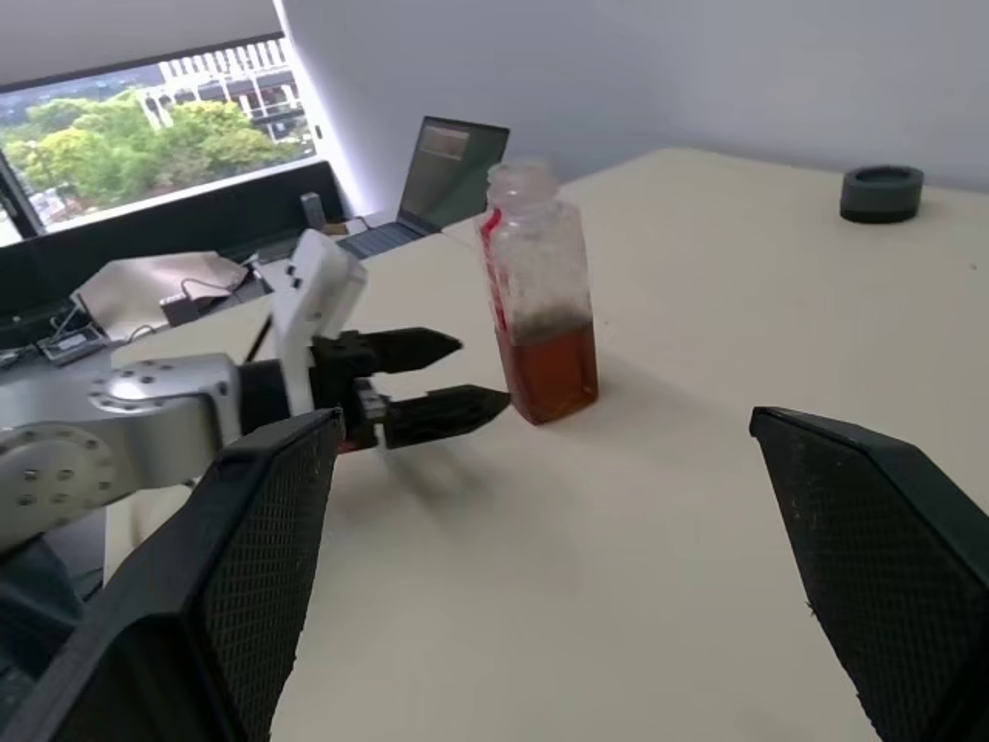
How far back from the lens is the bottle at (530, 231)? 32.7 cm.
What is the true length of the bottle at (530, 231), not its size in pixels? 15.4 cm.
